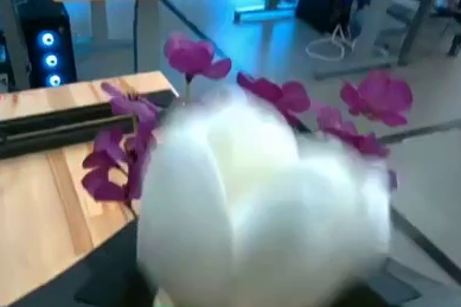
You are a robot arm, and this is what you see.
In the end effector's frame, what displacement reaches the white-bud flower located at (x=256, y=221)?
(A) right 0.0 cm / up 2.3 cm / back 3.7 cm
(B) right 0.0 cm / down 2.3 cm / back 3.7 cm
(A) right 0.0 cm / up 2.3 cm / back 3.7 cm
